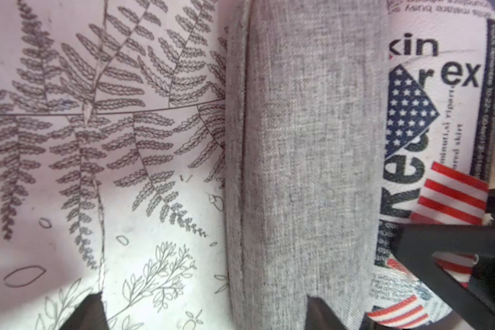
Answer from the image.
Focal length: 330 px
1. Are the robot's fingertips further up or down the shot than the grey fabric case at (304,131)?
Down
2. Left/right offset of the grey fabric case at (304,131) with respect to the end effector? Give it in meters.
0.031 meters to the right
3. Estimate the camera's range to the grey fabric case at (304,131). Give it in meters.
0.112 meters
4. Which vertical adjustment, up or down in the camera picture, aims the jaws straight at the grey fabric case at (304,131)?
Up
